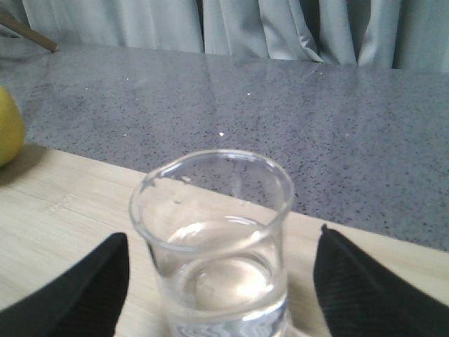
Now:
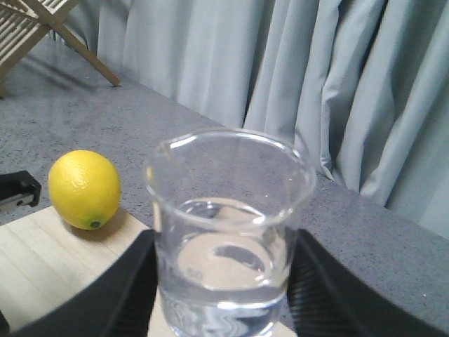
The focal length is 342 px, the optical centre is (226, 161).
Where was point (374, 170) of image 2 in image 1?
[368, 27]
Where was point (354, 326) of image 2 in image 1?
on the gripper
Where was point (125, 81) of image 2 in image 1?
[65, 45]
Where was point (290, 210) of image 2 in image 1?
moved
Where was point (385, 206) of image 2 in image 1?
[393, 67]
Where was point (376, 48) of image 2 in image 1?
out of view
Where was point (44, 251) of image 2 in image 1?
out of view
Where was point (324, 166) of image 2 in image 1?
[306, 47]
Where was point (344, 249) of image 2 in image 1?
[352, 118]
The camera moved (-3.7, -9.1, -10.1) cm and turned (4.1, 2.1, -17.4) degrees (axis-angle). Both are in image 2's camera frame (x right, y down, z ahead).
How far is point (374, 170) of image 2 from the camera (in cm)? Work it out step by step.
Same point in image 1: (368, 27)
Lens distortion: small
With the camera's turn undone = (368, 27) rotated by (-4.1, -2.1, 17.4) degrees = (380, 100)
Parallax in y = 100 − 170 = -70 px
Pixels from centre = 100 − 161 = -61 px
Depth = (focal length × move down − pixels from centre × move ahead) / parallax = (342 × (-9.1) − (-61) × (-10.1)) / (-70) = (-3112.2 − 616.1) / (-70) = -3728.3 / (-70) = 53.3 cm
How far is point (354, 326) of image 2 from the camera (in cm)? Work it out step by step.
Same point in image 1: it moves with the camera, so can't triangulate
Depth ≈ 6.6 cm
